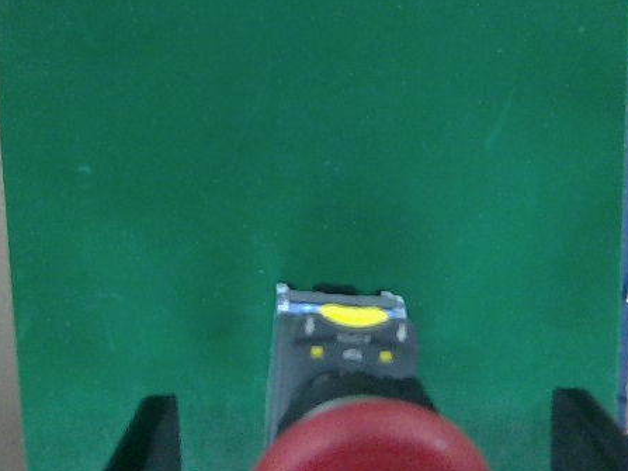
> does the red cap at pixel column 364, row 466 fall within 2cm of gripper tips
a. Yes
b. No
b
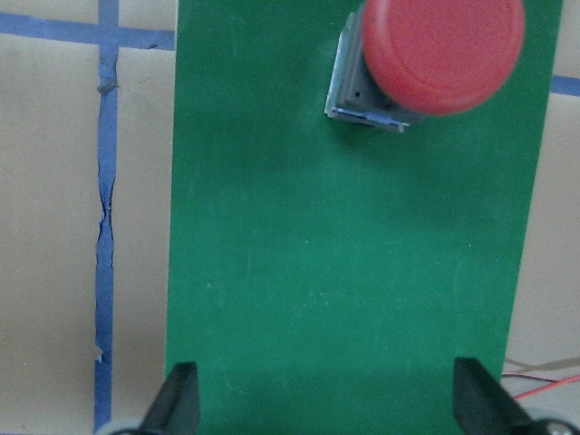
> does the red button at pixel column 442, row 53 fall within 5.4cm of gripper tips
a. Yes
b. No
b
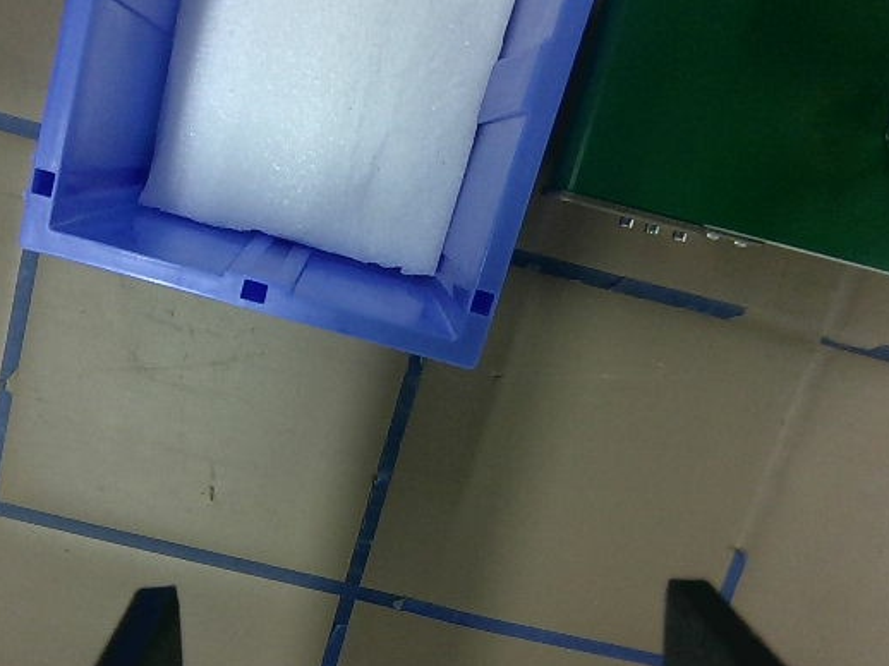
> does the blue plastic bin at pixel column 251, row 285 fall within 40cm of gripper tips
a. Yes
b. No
a
